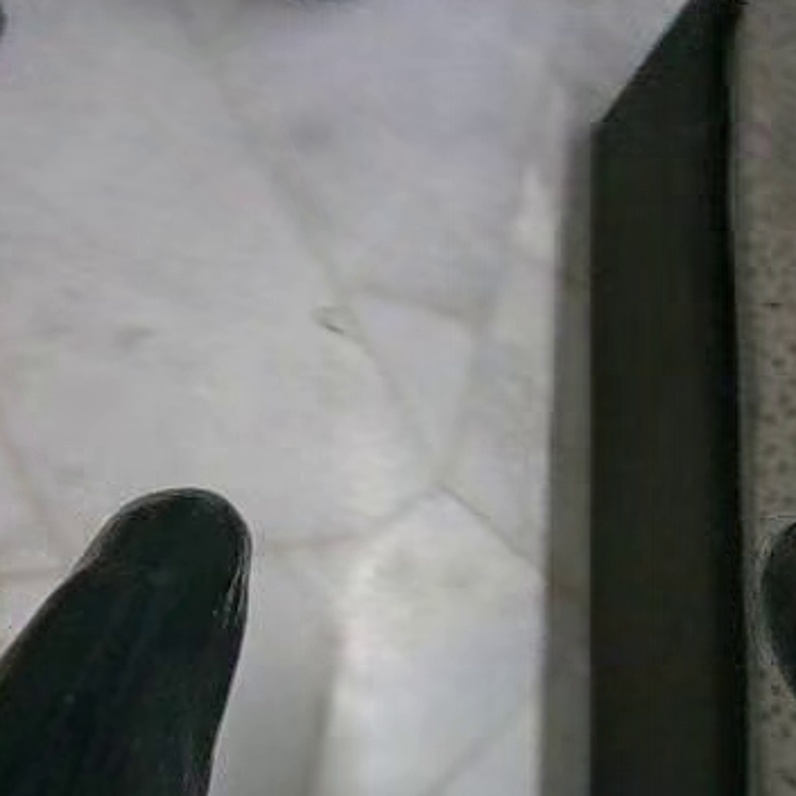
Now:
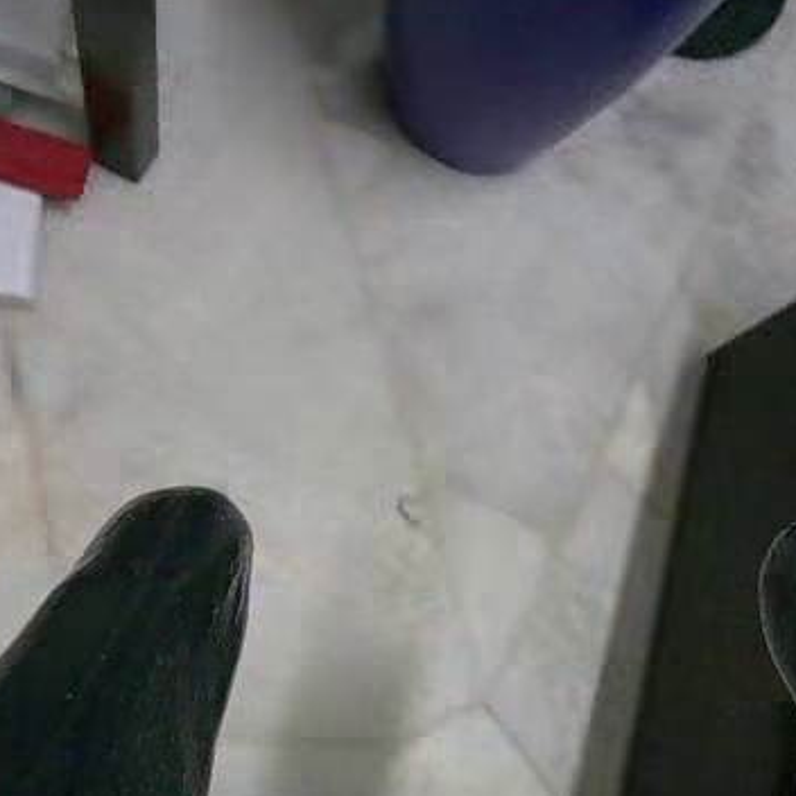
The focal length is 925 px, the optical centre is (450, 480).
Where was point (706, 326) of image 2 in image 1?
[585, 105]
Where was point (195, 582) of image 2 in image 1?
on the gripper
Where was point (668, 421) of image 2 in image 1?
[566, 199]
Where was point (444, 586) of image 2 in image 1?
[380, 386]
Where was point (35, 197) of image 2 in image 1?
out of view
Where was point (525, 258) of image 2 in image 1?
[394, 68]
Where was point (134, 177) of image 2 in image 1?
out of view
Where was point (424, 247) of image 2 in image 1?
[291, 74]
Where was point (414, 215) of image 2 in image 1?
[275, 45]
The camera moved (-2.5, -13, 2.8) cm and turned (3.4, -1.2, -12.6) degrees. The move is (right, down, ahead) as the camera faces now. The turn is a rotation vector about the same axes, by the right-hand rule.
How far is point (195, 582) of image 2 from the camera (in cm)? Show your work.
In image 1: it moves with the camera, so can't triangulate
Estimated depth ≈ 8.1 cm
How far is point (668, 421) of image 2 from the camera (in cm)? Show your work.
In image 1: (566, 199)
Lens distortion: small
Corrected for the turn = (566, 199) rotated by (-3.4, 1.2, 12.6) degrees = (636, 290)
Shift in y = 290 - 421 = -131 px
Pixels from centre = 290 - 480 = -190 px
Depth = (focal length * move down - pixels from centre * move ahead) / shift = (925 * (-13) - (-190) * 2.8) / (-131) = (-12025 - (-532)) / (-131) = -11493 / (-131) = 87.7 cm
